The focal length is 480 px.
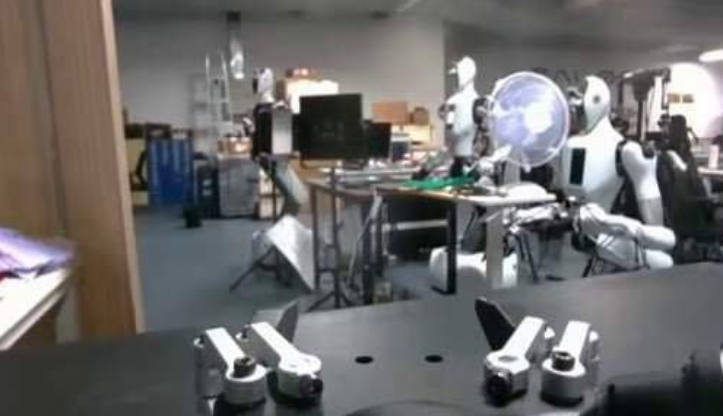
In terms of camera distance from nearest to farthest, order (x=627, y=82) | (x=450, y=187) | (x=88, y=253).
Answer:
(x=88, y=253), (x=450, y=187), (x=627, y=82)

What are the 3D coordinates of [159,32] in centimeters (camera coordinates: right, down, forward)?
(-288.5, -250.8, 683.1)

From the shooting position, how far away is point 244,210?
6.184 metres

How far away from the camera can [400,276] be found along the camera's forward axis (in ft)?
11.943

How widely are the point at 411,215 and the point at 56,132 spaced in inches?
132.37

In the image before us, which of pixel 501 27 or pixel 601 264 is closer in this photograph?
pixel 601 264

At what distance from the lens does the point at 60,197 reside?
1267 millimetres

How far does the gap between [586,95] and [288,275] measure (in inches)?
93.83

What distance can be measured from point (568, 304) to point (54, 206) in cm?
126.6

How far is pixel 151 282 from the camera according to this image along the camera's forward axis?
3.596 m

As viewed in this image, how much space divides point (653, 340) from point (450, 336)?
9.34 inches

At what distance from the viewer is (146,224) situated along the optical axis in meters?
5.817

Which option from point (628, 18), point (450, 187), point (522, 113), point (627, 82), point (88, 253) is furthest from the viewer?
point (628, 18)

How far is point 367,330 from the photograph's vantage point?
0.606 metres

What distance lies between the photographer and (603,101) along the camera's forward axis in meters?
1.914

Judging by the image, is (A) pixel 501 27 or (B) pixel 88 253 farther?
(A) pixel 501 27

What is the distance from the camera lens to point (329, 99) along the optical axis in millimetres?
2292

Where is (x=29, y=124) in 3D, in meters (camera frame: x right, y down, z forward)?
(-0.838, -0.211, 1.214)

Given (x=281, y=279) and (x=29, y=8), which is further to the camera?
(x=281, y=279)

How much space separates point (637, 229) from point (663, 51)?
5881 mm

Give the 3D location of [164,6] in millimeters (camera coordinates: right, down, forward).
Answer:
(-2797, -2857, 6755)

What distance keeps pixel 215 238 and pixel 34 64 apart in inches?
155.31

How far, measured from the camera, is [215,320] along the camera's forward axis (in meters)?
2.823
